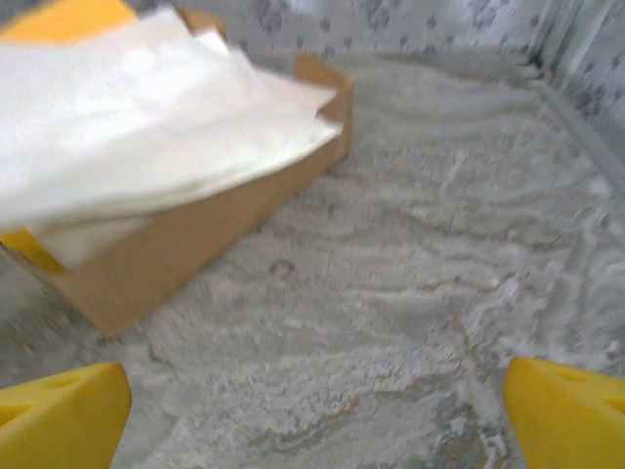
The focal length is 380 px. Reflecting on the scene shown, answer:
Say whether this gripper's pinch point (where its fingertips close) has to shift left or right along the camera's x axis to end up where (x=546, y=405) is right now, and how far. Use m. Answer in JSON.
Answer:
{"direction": "right", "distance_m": 0.048}

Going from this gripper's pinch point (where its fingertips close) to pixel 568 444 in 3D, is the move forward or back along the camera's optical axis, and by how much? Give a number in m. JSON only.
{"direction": "back", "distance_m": 0.021}

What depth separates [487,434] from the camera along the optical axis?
16.9 centimetres

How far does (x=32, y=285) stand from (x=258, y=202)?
139 millimetres

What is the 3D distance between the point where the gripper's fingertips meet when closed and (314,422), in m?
0.094

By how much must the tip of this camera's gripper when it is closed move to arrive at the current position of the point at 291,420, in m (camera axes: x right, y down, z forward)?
(-0.011, 0.049, 0.080)

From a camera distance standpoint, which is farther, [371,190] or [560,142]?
[560,142]

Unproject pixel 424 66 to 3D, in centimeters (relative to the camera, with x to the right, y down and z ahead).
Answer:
(11.1, -16.9, 38.1)

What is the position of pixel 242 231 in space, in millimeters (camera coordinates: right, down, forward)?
(-44, -2, 237)

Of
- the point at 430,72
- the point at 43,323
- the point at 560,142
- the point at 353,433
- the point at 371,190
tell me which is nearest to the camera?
the point at 353,433

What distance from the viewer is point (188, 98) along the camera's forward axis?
26.5 cm

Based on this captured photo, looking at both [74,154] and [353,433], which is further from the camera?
[74,154]

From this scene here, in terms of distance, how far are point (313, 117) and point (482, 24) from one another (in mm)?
324

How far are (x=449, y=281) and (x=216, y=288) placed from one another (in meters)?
0.134

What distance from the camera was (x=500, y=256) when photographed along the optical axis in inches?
9.10

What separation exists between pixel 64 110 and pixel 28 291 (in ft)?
0.385

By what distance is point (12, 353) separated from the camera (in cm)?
19.3

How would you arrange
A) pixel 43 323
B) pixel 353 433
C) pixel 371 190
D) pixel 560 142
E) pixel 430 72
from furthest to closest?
pixel 430 72, pixel 560 142, pixel 371 190, pixel 43 323, pixel 353 433

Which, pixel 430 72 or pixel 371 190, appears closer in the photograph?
pixel 371 190

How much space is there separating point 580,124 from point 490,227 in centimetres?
16.0

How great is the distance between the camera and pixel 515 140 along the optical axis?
30.5 cm

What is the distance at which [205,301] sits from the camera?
21.3cm

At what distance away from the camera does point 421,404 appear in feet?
0.582

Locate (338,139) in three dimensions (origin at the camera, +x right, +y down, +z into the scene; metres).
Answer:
(0.018, -0.068, 0.273)

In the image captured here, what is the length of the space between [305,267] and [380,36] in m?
0.320

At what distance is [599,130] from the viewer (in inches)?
14.83

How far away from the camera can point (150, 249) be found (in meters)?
0.188
